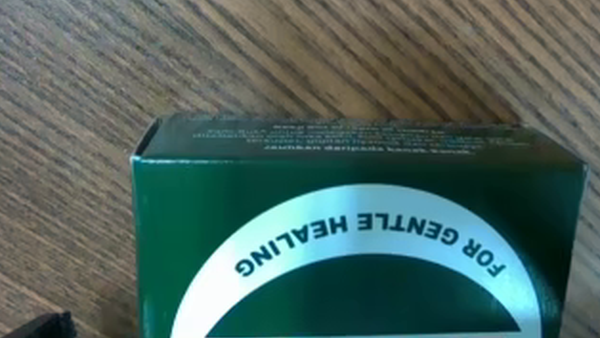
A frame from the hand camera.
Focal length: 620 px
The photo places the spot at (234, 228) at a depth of 3.4 inches.
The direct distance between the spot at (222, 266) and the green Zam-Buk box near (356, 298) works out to 0.8 inches.
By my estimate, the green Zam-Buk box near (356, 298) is 3.6 inches from the camera.
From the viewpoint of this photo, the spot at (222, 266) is 3.5 inches away.
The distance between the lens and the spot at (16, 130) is 4.2 inches.
